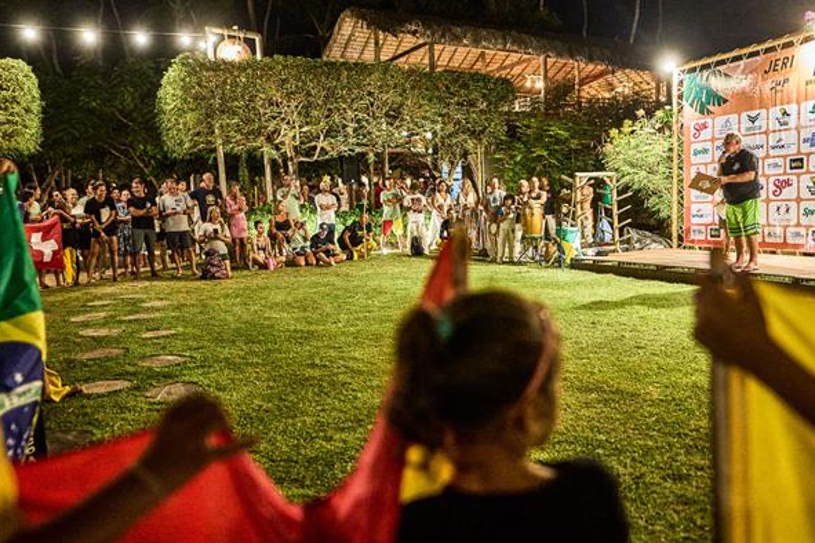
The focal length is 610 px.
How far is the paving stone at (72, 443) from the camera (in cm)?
389.1
